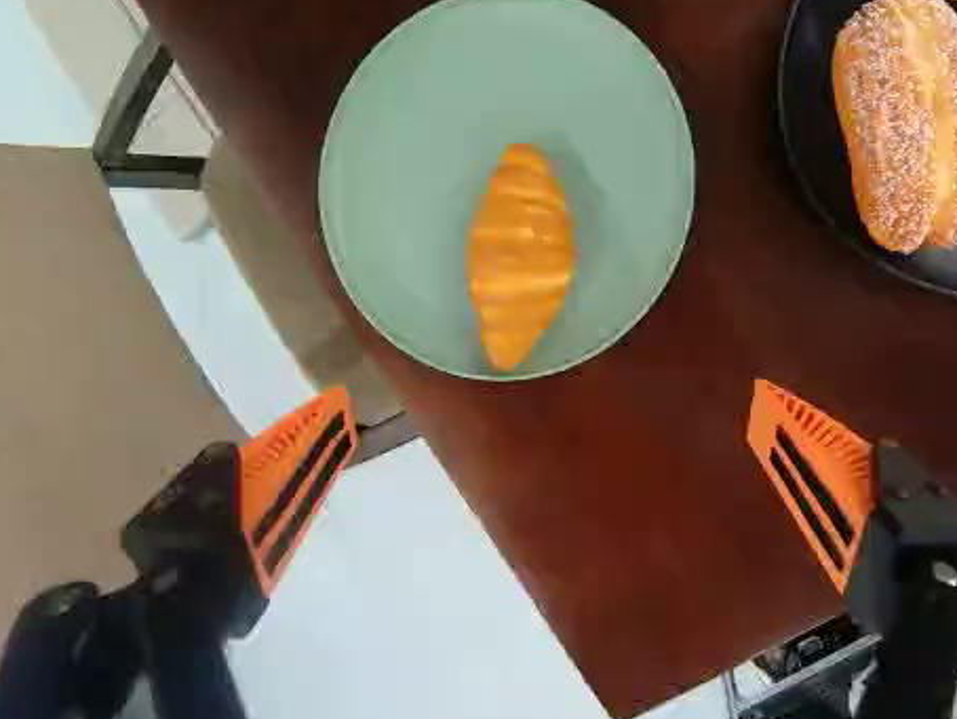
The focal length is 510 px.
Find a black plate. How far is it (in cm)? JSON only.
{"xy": [823, 87], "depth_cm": 30.6}
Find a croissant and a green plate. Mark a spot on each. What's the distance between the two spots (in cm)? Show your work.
Croissant: at (521, 258), depth: about 30.5 cm
Green plate: at (393, 195), depth: about 35.8 cm
Difference in the image plane: about 10.7 cm
Depth difference = 35.8 - 30.5 = 5.3 cm
Straight-line distance = sqrt(difference in the image plane^2 + depth difference^2) = sqrt(10.7^2 + 5.3^2) = 11.9 cm
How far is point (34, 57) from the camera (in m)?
1.383
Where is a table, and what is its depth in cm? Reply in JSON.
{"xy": [637, 511], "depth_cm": 34.5}
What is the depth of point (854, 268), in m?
0.312
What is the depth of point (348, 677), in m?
1.261
